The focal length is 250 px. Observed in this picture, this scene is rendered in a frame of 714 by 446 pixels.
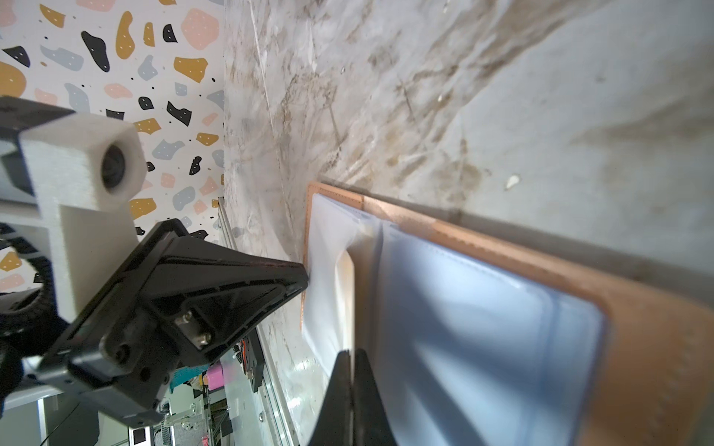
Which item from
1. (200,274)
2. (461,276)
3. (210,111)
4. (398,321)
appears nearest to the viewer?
(461,276)

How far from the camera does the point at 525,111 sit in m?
0.065

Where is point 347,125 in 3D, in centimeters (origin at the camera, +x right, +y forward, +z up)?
(-0.3, 13.3, 4.8)

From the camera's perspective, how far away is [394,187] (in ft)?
0.349

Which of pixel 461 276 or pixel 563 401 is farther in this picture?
pixel 461 276

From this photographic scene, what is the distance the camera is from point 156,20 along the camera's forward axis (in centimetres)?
41.7

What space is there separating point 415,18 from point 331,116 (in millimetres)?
66

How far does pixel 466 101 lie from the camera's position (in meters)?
0.078

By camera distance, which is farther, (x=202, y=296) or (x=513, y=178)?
(x=202, y=296)

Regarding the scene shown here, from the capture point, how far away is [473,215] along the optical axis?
7.8 centimetres

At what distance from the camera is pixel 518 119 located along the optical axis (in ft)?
0.218

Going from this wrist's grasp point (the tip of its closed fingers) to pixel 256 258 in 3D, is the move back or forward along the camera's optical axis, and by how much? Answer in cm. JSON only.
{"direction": "forward", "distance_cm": 4.8}

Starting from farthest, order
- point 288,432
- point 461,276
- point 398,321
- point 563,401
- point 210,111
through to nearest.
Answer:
point 210,111 > point 288,432 > point 398,321 > point 461,276 > point 563,401

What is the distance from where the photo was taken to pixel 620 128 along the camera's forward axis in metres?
0.051

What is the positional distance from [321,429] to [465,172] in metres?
0.078

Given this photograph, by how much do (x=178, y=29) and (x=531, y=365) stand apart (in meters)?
0.614

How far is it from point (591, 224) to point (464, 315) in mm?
39

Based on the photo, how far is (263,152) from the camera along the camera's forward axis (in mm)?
266

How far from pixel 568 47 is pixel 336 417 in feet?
0.328

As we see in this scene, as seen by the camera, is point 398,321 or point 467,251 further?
point 398,321

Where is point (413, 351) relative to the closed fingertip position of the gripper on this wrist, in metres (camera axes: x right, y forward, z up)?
(0.023, 0.000, 0.004)

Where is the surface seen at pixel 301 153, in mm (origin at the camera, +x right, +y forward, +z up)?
(-37, 184, 47)

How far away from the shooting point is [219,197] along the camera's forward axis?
60.1 centimetres

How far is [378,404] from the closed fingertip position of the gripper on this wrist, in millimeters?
28

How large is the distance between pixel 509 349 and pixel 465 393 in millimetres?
22

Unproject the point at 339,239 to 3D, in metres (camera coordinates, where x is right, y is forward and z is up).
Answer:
(-0.007, 0.139, -0.009)

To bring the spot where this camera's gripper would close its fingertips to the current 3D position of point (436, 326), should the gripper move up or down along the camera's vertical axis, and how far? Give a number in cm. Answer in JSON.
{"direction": "up", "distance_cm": 1.7}
